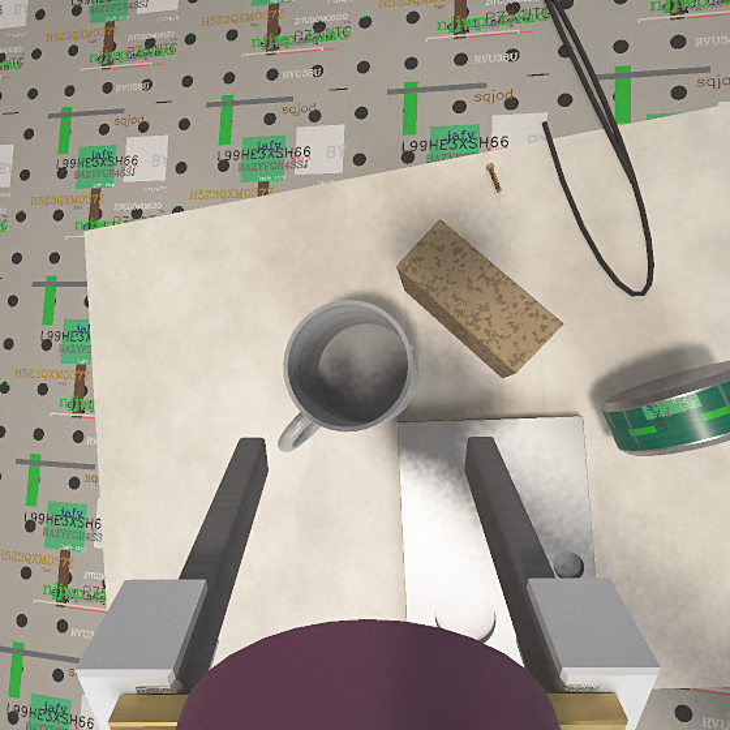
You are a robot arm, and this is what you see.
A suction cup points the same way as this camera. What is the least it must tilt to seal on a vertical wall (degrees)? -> around 80°
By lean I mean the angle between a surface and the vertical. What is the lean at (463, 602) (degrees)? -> around 90°
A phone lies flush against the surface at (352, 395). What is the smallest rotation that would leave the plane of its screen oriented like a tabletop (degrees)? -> around 0°
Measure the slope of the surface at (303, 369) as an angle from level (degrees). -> around 90°
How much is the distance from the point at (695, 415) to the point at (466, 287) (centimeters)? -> around 14.4 cm
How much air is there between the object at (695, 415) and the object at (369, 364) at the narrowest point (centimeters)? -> around 12.3 cm
